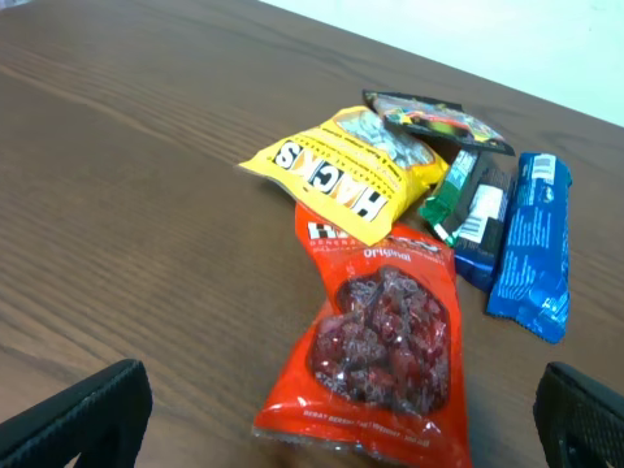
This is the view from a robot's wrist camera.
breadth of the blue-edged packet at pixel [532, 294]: 4.2 centimetres.
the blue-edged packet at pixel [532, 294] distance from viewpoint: 27.4 centimetres.
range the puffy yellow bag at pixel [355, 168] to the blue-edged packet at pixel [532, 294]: 14.3 centimetres.
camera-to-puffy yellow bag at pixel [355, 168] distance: 28.9 centimetres.
